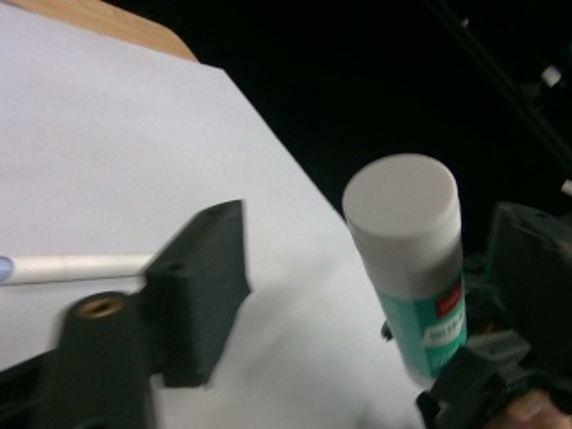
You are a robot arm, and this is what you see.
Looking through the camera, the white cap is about 9 cm away.
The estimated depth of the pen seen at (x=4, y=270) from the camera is 16 cm.
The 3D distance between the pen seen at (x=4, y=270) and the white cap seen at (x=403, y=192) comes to 18 cm.
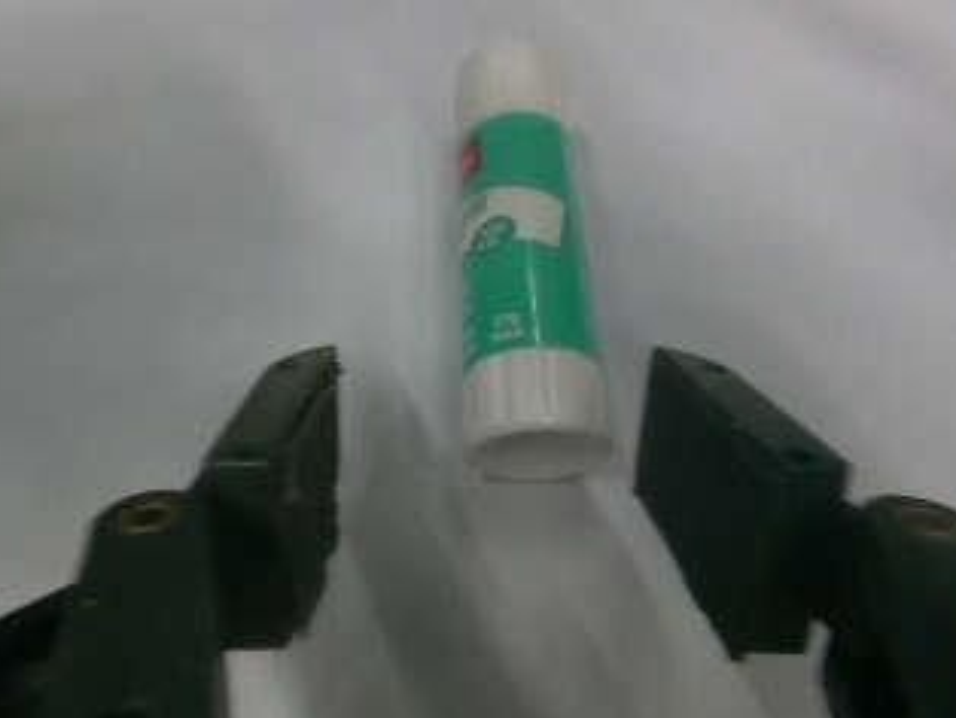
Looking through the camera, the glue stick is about 11 cm away.
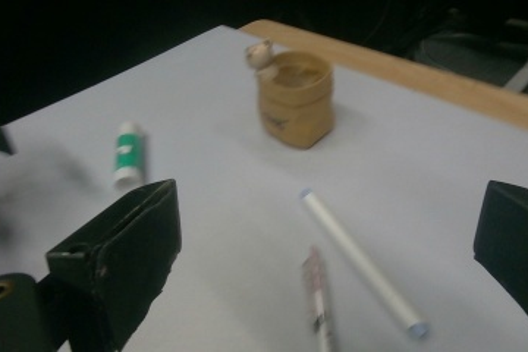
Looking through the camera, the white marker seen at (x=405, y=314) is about 21 cm away.
